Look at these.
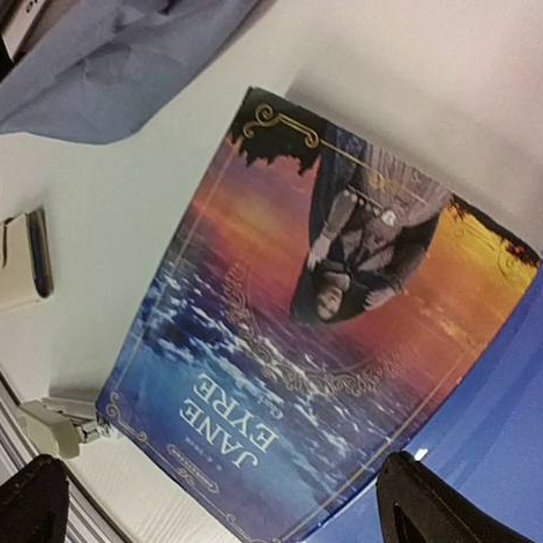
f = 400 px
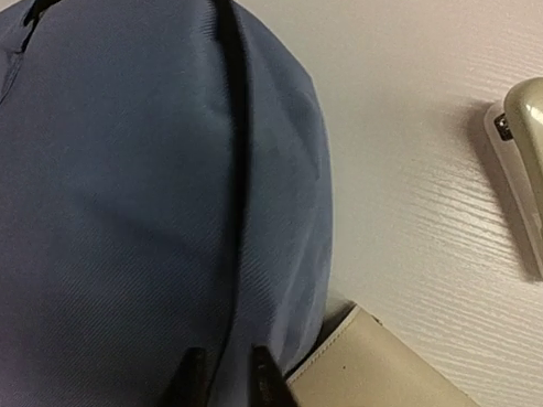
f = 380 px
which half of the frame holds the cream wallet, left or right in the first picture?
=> left
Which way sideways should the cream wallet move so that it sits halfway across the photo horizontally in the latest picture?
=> left
